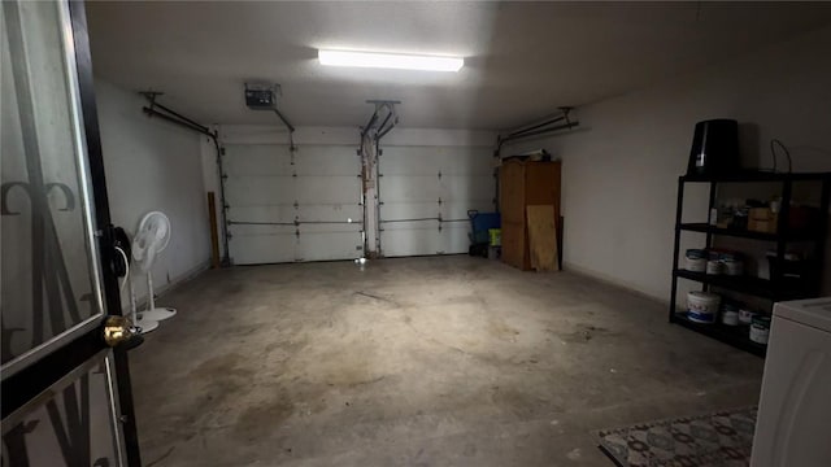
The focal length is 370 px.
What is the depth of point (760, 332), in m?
2.78
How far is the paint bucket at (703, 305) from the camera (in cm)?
319.0
